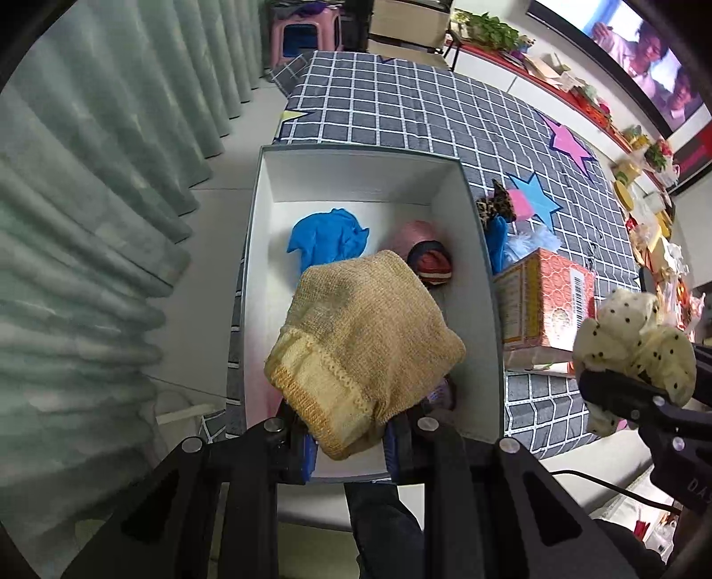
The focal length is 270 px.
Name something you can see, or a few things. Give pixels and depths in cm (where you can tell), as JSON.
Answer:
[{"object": "green curtain", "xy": [98, 187]}, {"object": "blue cloth", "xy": [327, 243], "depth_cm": 24.5}, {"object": "tan knitted sock", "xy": [361, 348], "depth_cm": 8.2}, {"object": "open white box", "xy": [352, 178], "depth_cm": 27.1}]

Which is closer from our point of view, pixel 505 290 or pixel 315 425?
pixel 315 425

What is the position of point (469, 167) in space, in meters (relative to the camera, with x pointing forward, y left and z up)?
(0.354, -0.185, 0.207)

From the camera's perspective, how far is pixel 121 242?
1.586 feet

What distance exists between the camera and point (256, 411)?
19.4 cm

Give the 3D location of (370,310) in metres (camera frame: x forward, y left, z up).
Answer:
(0.088, -0.007, -0.003)

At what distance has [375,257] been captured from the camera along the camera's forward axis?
4.17 inches

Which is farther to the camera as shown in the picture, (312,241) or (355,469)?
(312,241)

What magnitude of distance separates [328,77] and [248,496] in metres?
0.562

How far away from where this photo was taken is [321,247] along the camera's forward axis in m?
0.245

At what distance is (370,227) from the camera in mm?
308

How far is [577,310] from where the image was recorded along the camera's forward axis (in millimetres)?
155

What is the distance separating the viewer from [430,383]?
89 mm

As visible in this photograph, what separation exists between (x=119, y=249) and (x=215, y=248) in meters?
0.370

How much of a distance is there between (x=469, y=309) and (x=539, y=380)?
0.589 feet

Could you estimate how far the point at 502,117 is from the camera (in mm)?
405

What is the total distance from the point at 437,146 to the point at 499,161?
119 millimetres

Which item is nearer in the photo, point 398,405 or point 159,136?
point 398,405
